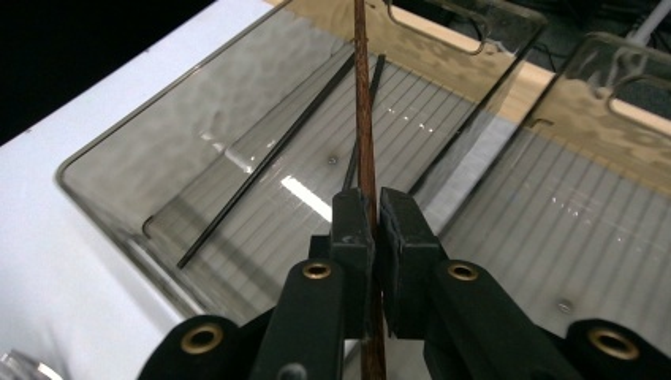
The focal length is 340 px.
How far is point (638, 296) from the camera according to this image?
0.200 meters

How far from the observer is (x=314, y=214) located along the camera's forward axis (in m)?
0.239

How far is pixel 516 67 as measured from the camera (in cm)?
19.6

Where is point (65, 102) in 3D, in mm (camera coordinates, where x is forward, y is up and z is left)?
(319, 84, 252)

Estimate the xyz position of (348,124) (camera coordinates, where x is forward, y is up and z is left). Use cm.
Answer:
(27.5, 5.3, -1.2)

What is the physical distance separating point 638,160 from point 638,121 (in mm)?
29

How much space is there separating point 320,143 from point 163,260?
0.136 meters

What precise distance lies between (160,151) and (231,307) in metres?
0.111

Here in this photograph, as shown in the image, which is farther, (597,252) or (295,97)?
(295,97)

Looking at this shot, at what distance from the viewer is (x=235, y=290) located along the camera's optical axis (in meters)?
0.217

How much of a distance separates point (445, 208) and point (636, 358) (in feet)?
0.623

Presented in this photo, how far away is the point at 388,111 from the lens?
27.9 cm

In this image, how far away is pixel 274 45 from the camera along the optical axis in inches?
10.01

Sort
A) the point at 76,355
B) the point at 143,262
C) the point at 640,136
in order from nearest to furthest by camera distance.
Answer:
1. the point at 143,262
2. the point at 76,355
3. the point at 640,136

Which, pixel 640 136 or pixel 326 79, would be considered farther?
pixel 326 79

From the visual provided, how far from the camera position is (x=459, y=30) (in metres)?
0.287

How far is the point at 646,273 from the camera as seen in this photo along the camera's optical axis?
0.206 metres

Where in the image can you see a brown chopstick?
(364, 119)
